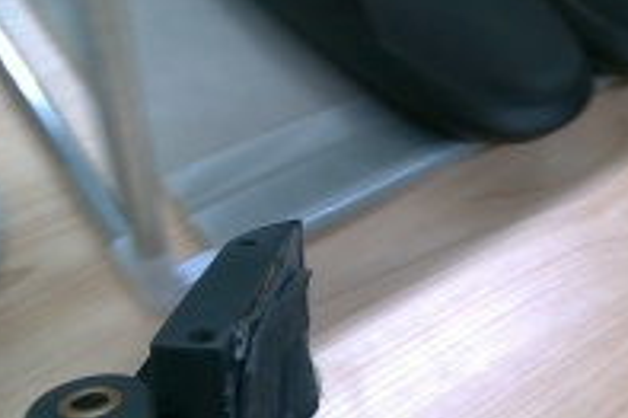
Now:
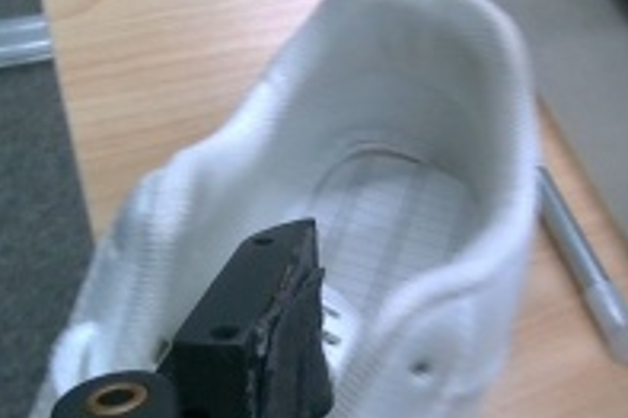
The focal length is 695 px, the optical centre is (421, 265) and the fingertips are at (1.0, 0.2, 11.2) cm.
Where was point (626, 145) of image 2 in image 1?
[175, 91]
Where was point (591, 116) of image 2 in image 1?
[134, 68]
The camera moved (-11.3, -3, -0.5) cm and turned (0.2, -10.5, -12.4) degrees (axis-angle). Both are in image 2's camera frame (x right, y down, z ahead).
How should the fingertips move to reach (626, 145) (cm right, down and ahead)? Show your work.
In image 1: (175, 91)
Lens distortion: small
Without the rotation = (175, 91) rotated by (-0.2, 10.5, 12.4) degrees = (350, 67)
Parallax in x = 350 - 626 = -276 px
Pixels from centre = 350 - 421 = -71 px
Depth = (focal length × move right - pixels from centre × move ahead) / parallax = (695 × (-11.3) - (-71) × (-0.5)) / (-276) = (-7853.5 - 35.5) / (-276) = -7889 / (-276) = 28.6 cm
Right of the camera = (x - centre x) × depth / focal length = (626 - 421) × 28.6 / 695 = 8.4 cm
Down from the camera = (y - centre y) × depth / focal length = (145 - 265) × 28.6 / 695 = -4.9 cm
Offset = (right, down, depth) - fingertips = (8.4, -4.9, 28.6) - (1.0, 0.2, 11.2) = (7.4, -5.1, 17.4) cm
Is that point where the fingertips would close? no
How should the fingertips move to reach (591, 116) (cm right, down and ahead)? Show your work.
In image 1: (134, 68)
Lens distortion: small
Without the rotation = (134, 68) rotated by (-0.2, 10.5, 12.4) degrees = (318, 40)
Parallax in x = 318 - 591 = -273 px
Pixels from centre = 318 - 421 = -103 px
Depth = (focal length × move right - pixels from centre × move ahead) / parallax = (695 × (-11.3) - (-103) × (-0.5)) / (-273) = (-7853.5 - 51.5) / (-273) = -7905 / (-273) = 29.0 cm
Right of the camera = (x - centre x) × depth / focal length = (591 - 421) × 29.0 / 695 = 7.1 cm
Down from the camera = (y - centre y) × depth / focal length = (116 - 265) × 29.0 / 695 = -6.2 cm
Offset = (right, down, depth) - fingertips = (7.1, -6.2, 29.0) - (1.0, 0.2, 11.2) = (6.1, -6.4, 17.8) cm
Is that point where the fingertips would close? no
